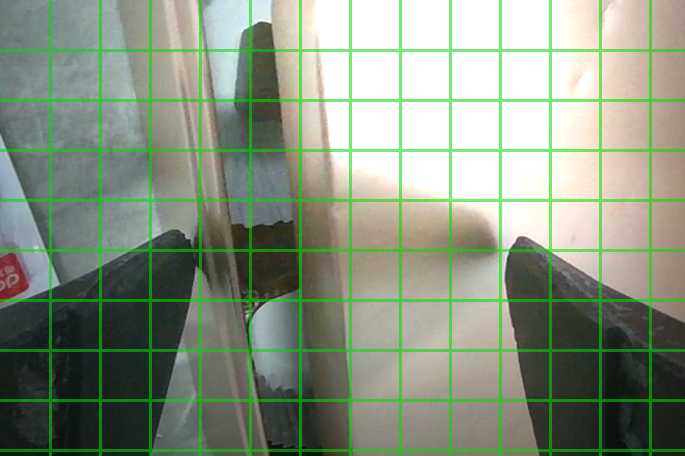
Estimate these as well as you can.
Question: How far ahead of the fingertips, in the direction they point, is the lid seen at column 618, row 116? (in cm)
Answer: 3.9 centimetres

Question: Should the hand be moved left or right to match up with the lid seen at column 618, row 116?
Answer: Right

